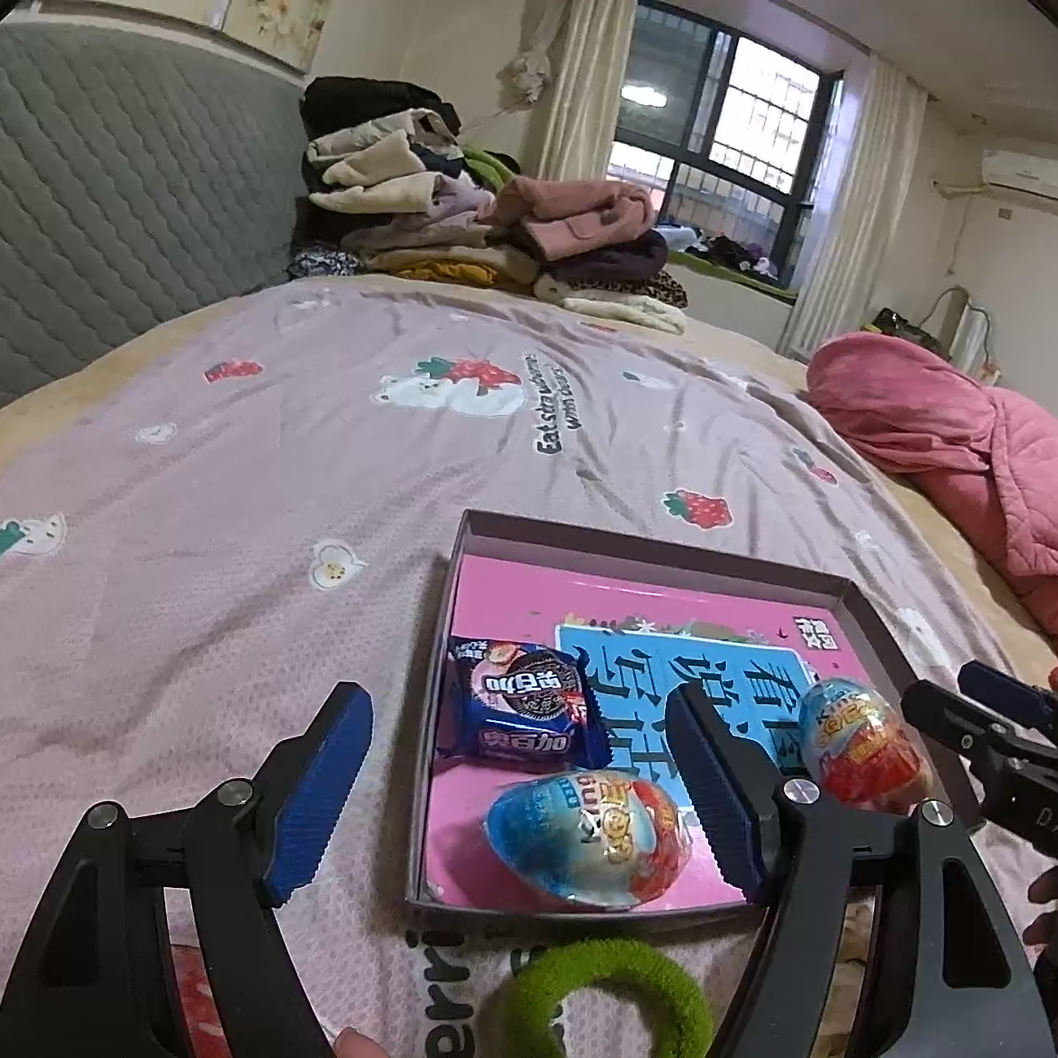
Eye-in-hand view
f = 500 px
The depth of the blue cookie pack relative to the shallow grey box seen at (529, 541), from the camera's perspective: closer.
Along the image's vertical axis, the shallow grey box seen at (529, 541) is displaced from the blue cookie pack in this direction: up.
